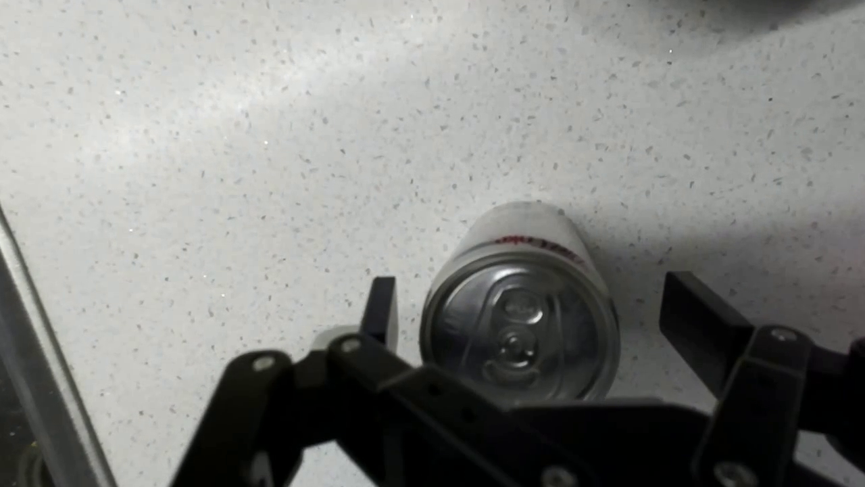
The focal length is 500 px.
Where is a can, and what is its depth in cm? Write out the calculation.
Pixel: (517, 322)
Edge pixels: (423, 311), (609, 295)
Size in pixels = sqrt((609 - 423)**2 + (311 - 295)**2) = 187 px
Real size ~ 5.5 cm
Distance = focal length * real size / size in pixels = 500 * 5.5 / 187 = 14.7 cm
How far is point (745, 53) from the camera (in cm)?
20.5
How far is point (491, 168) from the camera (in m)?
0.231
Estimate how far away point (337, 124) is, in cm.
24.1
